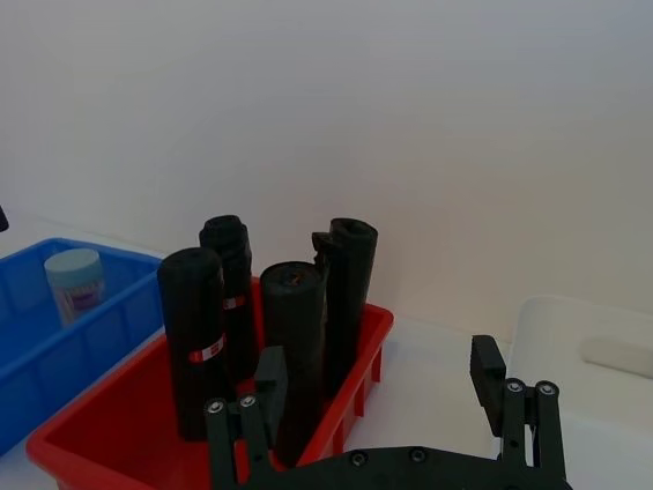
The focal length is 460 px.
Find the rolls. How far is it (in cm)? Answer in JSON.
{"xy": [194, 318], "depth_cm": 32.4}
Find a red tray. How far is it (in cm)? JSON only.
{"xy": [81, 433], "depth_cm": 31.8}
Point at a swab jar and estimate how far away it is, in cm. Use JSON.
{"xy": [73, 283], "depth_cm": 46.3}
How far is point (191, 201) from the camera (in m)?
0.622
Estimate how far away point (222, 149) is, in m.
0.567
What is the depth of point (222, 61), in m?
0.519
